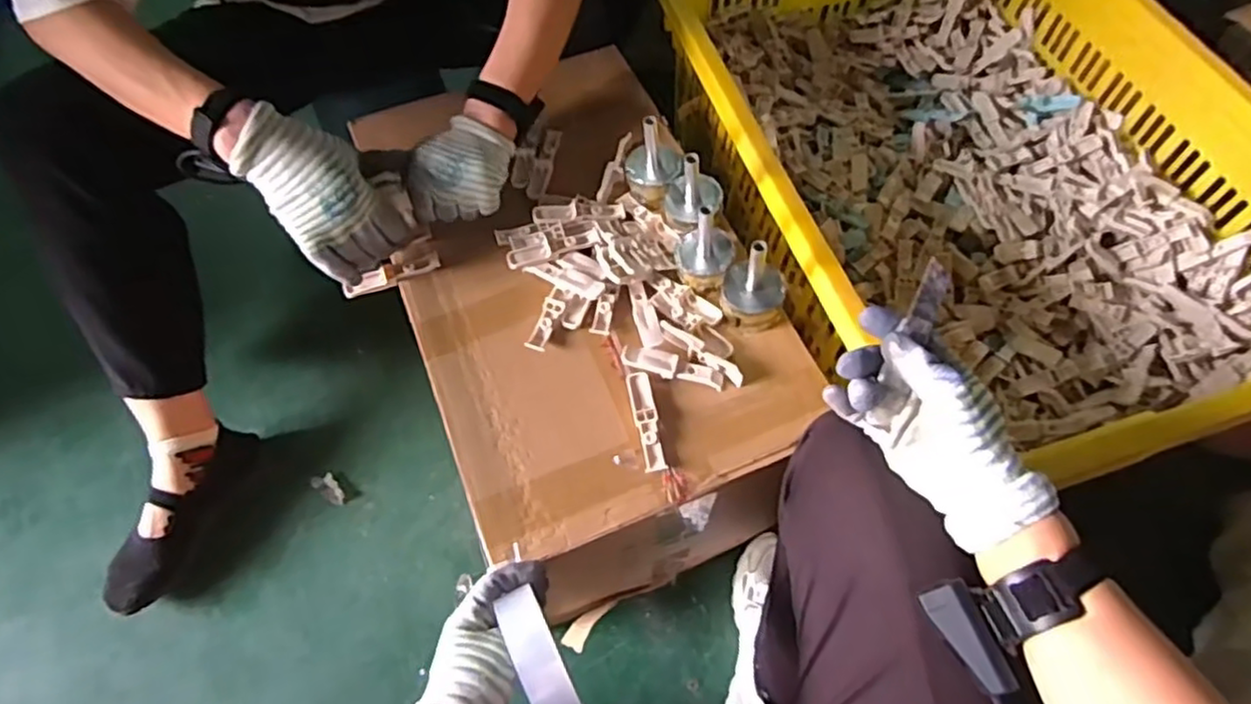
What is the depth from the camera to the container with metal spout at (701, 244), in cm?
69.5
